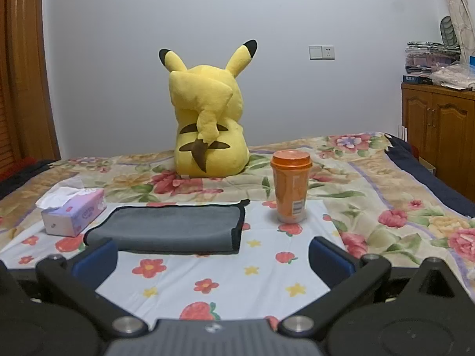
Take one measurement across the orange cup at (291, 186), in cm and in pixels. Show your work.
True size ≈ 6.5 cm
Edges: (274, 186), (307, 186)
Size in the image = 307 − 274 = 33 px
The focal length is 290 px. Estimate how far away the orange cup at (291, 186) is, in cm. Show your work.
Distance = focal length × true size ÷ size in the image = 290 × 6.5 ÷ 33 = 57.1 cm
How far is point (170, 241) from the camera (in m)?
0.501
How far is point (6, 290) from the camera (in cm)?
6.1
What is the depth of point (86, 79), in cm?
188.9
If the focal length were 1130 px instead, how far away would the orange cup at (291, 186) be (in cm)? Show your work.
Distance = focal length × true size ÷ size in the image = 1130 × 6.5 ÷ 33 = 222.6 cm
